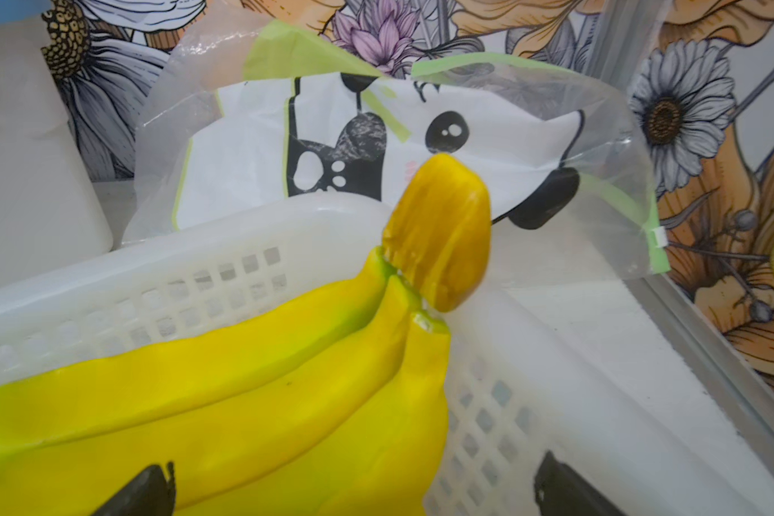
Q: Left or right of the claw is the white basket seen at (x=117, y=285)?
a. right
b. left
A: b. left
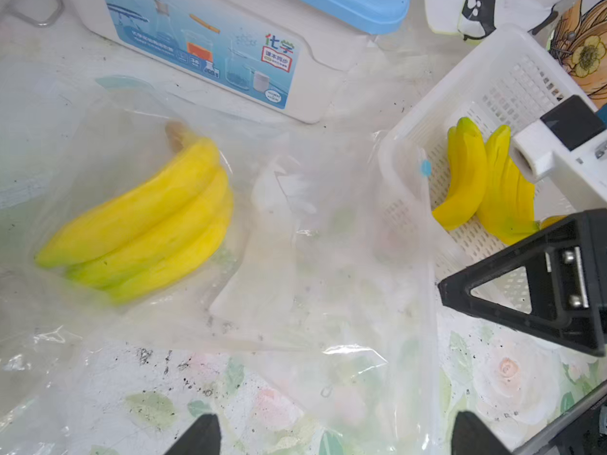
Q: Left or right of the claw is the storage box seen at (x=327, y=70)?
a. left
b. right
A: a. left
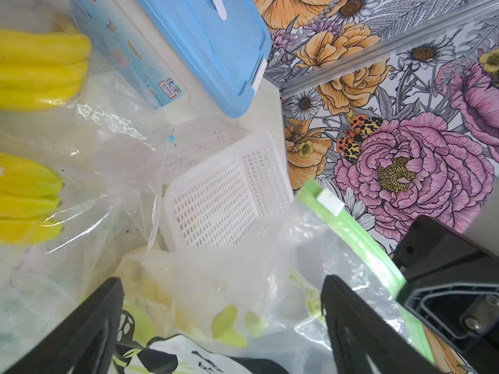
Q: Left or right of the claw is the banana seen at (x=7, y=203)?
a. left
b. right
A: a. left
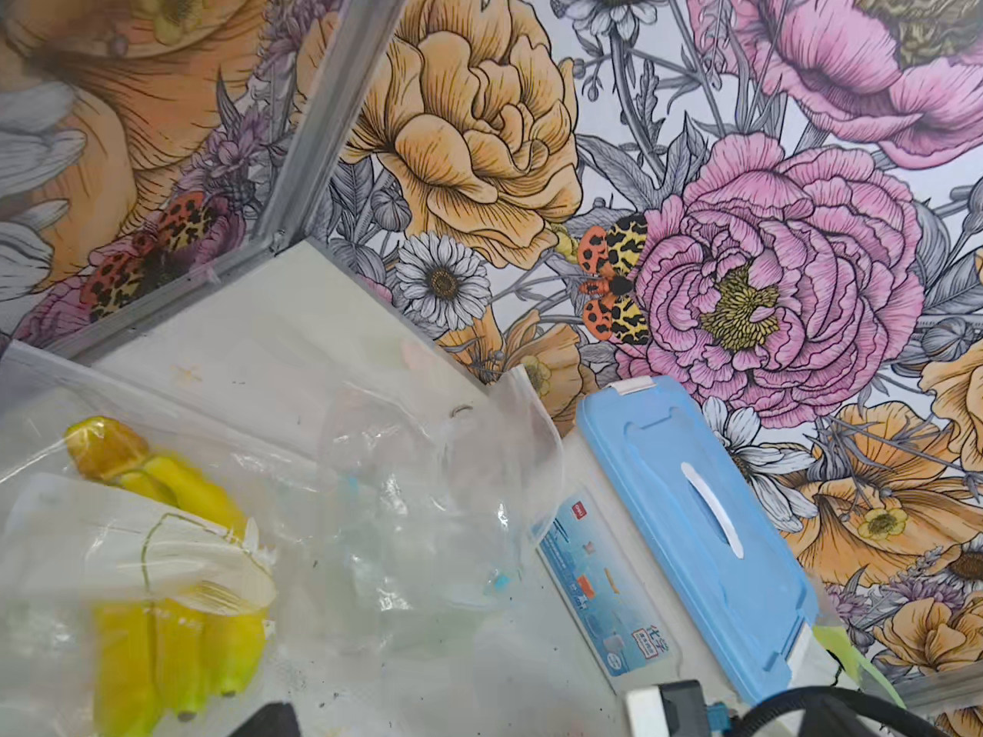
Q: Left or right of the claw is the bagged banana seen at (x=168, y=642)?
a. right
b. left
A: b. left
